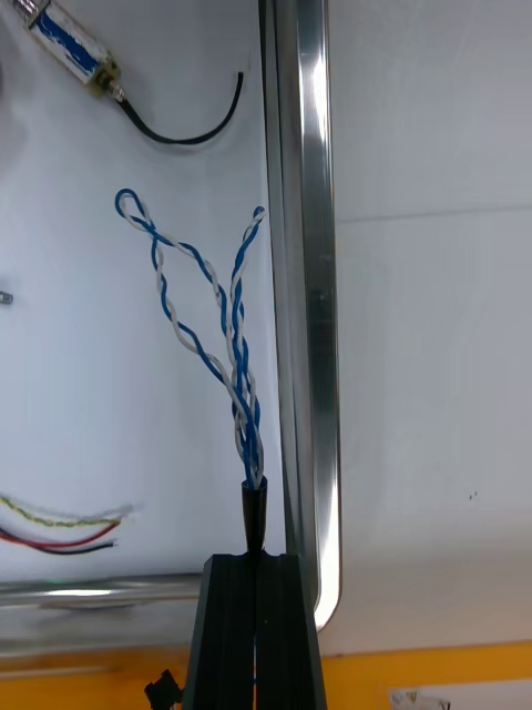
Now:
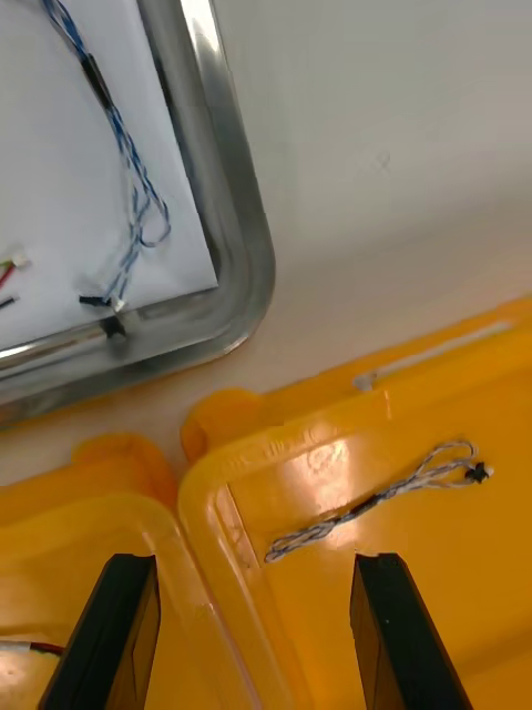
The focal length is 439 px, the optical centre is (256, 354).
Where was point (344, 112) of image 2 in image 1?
[442, 451]
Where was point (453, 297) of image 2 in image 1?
[518, 618]
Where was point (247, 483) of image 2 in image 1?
out of view
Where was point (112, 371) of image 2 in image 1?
[178, 641]
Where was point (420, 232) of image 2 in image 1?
[495, 557]
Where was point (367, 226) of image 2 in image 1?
[442, 544]
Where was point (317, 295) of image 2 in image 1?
[378, 590]
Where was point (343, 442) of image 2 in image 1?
out of view
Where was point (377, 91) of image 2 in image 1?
[479, 438]
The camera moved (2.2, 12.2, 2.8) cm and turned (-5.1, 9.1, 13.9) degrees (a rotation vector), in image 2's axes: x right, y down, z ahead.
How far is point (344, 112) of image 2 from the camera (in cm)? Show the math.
In image 1: (442, 451)
Lens distortion: small
With the camera's turn undone = (442, 451) rotated by (5.1, -9.1, -13.9) degrees = (375, 371)
Disparity in y = 371 - 112 = 259 px
Pixels from centre = 371 - 354 = 17 px
Depth = (focal length * move down - pixels from centre * move ahead) / disparity = (439 * 12.2 - 17 * 2.8) / 259 = (5355.8 - 47.6) / 259 = 5308.2 / 259 = 20.5 cm
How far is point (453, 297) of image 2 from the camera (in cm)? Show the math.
In image 1: (518, 618)
Lens distortion: small
With the camera's turn undone = (518, 618) rotated by (5.1, -9.1, -13.9) degrees = (467, 496)
Disparity in y = 496 - 297 = 199 px
Pixels from centre = 496 - 354 = 142 px
Depth = (focal length * move down - pixels from centre * move ahead) / disparity = (439 * 12.2 - 142 * 2.8) / 199 = (5355.8 - 397.6) / 199 = 4958.2 / 199 = 24.9 cm
